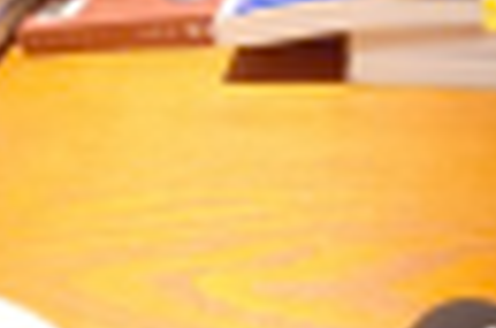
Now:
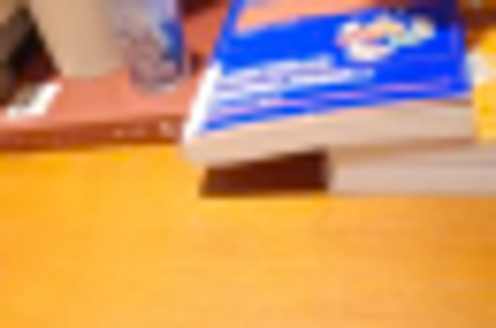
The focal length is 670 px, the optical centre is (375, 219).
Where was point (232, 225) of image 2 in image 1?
[254, 102]
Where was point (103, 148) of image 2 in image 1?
[128, 50]
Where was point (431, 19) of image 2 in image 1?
out of view
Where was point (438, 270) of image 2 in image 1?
[449, 141]
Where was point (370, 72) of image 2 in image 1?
out of view
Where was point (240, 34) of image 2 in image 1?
out of view
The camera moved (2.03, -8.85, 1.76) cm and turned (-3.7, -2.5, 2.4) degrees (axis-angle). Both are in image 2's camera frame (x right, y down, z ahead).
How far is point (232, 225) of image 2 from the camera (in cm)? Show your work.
Match in image 1: (254, 102)
Lens distortion: small
Without the rotation = (254, 102) rotated by (3.7, 2.5, -2.4) degrees = (277, 62)
Disparity in y = 62 − 225 = -163 px
Pixels from centre = 62 − 219 = -157 px
Depth = (focal length × move down − pixels from centre × move ahead) / disparity = (670 × (-8.85) − (-157) × 1.76) / (-163) = (-5929.5 − (-276.32)) / (-163) = -5653.18 / (-163) = 34.7 cm
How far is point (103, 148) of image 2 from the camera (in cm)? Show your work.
Match in image 1: (128, 50)
Lens distortion: too large to triangulate
Depth by eye ≈ 39.9 cm
